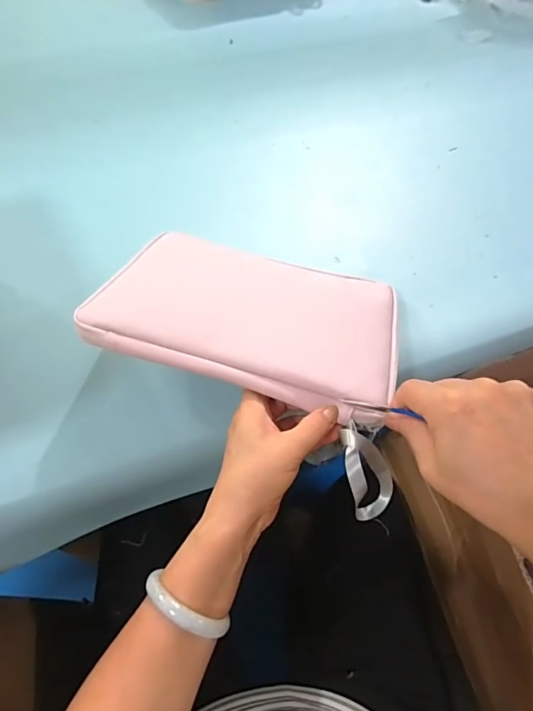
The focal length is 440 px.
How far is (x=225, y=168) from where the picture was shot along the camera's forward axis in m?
0.640

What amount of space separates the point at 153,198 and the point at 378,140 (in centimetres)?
35.0

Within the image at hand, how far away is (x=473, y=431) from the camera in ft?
0.857

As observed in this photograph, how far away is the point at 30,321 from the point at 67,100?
1.316 feet

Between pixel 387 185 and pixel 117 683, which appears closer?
pixel 117 683

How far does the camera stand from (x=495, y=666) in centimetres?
48.4

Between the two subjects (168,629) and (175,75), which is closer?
(168,629)

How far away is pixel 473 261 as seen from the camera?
0.557 m

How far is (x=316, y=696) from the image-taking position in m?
0.422

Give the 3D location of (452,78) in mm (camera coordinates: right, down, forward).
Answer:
(318, -475, 754)

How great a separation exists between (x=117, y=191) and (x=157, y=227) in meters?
0.076

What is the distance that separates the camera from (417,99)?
72.9 centimetres

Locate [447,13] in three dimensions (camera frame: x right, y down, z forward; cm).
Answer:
(35.2, -66.6, 85.5)

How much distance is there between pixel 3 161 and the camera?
579 mm

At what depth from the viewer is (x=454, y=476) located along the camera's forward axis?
0.267 meters

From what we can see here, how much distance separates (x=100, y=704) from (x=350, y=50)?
0.968 metres

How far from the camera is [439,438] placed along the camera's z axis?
27.4cm

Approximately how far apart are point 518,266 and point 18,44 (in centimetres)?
85.7

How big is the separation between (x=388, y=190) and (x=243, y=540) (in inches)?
20.05

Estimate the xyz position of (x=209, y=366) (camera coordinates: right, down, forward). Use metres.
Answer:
(-0.048, 0.009, 0.361)

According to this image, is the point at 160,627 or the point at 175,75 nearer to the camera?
the point at 160,627

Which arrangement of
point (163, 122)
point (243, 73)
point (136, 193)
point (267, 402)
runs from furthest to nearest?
point (243, 73)
point (163, 122)
point (136, 193)
point (267, 402)

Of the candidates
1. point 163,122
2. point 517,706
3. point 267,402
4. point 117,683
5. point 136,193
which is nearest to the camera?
point 117,683
